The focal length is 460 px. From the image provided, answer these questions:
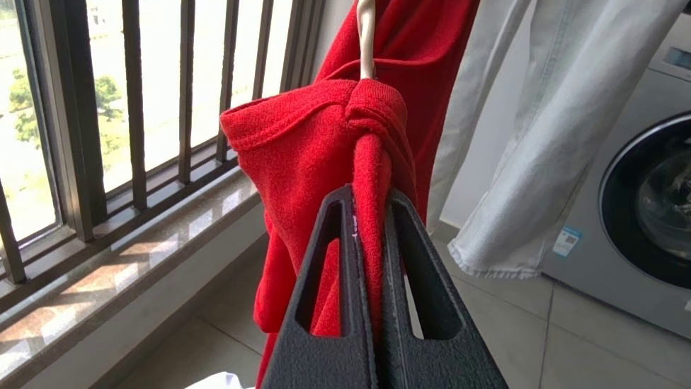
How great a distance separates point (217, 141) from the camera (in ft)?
3.604

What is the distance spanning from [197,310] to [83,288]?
38.8cm

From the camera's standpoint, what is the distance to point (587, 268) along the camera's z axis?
1.423m

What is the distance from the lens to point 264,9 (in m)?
1.036

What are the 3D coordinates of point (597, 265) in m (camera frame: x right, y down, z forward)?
(0.757, 0.215, 1.404)

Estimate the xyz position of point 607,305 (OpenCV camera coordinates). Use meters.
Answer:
(0.845, 0.362, 1.504)

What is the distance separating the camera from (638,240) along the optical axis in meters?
1.296

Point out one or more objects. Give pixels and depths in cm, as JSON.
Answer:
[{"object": "washing machine", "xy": [684, 192], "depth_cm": 131.9}]

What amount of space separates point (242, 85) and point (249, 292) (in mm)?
548

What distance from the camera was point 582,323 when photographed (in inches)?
55.54

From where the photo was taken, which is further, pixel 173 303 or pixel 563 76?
pixel 173 303

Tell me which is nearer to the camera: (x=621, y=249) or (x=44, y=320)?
(x=44, y=320)

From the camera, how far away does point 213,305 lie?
118.4 cm

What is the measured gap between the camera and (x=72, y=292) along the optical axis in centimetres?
77.6

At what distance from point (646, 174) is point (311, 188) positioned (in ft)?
4.514

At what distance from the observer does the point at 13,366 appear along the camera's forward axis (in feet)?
2.118

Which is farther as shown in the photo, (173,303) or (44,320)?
(173,303)

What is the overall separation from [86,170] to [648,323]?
1.628m
